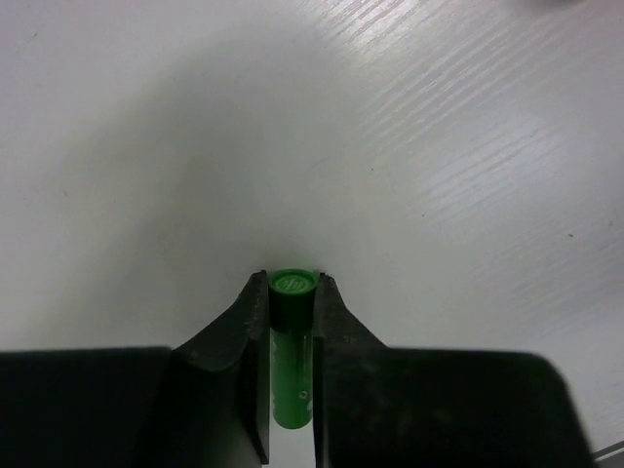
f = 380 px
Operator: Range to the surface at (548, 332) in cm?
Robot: 16.7 centimetres
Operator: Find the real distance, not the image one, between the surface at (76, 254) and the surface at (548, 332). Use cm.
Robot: 19.8 centimetres
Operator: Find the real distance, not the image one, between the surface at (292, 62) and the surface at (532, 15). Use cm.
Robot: 7.6 centimetres
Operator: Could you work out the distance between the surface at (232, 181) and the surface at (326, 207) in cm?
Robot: 3.5 centimetres
